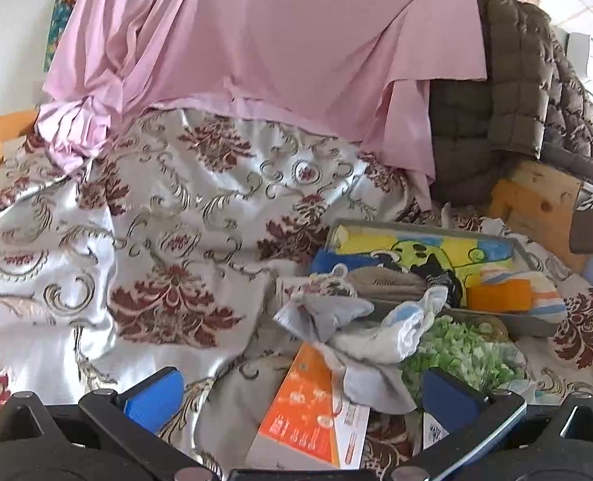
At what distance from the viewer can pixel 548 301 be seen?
1.289 ft

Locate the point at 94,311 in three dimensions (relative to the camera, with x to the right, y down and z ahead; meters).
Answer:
(-0.204, 0.066, 0.326)

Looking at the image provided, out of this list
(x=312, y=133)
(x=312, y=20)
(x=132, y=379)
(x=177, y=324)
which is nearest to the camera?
(x=132, y=379)

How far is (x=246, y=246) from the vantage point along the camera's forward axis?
571 mm

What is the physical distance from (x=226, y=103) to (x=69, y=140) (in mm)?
368

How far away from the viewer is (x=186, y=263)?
1.612 feet

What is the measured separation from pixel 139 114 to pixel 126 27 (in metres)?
0.384

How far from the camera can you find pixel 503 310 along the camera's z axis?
1.326ft

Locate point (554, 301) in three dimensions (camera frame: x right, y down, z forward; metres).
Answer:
(0.335, 0.070, 0.390)

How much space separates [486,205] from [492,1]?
574mm

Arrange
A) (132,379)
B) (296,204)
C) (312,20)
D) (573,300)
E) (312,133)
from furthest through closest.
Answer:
(312,20)
(312,133)
(296,204)
(573,300)
(132,379)

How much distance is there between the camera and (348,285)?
43.9 cm

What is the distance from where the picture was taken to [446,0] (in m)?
0.814

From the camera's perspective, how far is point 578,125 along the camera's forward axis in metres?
0.761

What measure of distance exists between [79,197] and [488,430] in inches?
23.56

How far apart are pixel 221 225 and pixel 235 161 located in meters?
0.176

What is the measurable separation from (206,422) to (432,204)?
77.2cm

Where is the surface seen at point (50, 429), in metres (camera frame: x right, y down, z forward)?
(-0.057, 0.041, 0.062)

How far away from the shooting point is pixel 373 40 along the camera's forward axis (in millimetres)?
1030

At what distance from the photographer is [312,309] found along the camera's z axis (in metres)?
0.386

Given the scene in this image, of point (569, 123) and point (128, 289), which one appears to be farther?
point (569, 123)

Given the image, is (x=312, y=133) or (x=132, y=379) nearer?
(x=132, y=379)

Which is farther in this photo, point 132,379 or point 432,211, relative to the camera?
point 432,211
